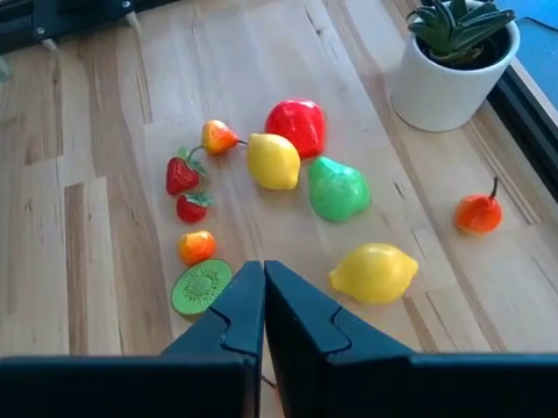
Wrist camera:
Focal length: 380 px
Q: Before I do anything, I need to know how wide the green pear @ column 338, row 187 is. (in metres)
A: Looks like 0.048m.
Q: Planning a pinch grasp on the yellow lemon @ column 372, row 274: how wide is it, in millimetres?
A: 45mm, roughly.
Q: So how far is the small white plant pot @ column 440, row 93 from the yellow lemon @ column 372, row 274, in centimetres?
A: They're about 15.3cm apart.
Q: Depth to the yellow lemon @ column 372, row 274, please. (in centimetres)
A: Close to 26.0cm.
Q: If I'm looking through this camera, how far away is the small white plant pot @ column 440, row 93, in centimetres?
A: 29.1cm from the camera.
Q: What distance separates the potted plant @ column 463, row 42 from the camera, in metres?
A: That's 0.273m.
